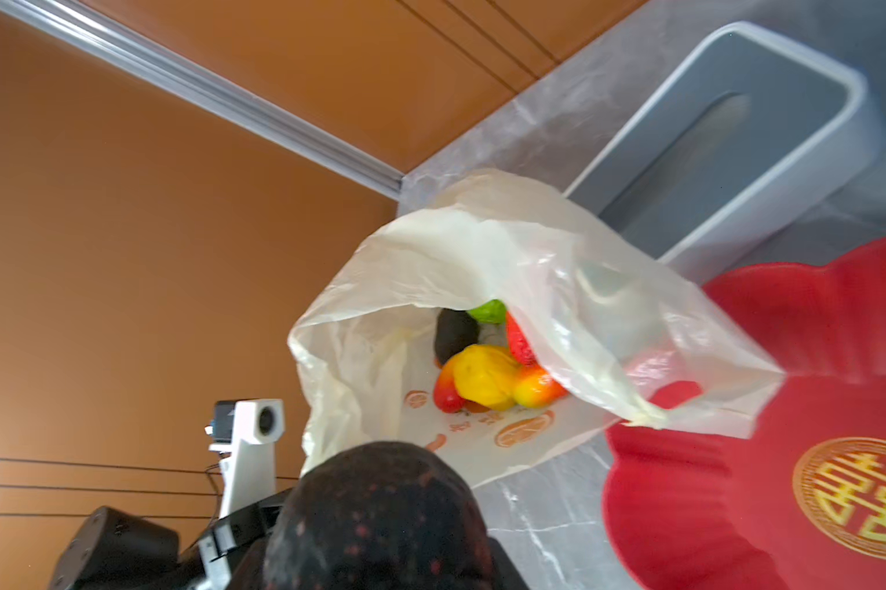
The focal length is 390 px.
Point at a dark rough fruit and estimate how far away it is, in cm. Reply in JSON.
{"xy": [458, 329], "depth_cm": 51.9}
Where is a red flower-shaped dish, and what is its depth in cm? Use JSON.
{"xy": [787, 534], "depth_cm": 24.3}
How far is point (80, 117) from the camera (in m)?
0.619
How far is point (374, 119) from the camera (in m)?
0.717
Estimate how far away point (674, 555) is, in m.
0.269
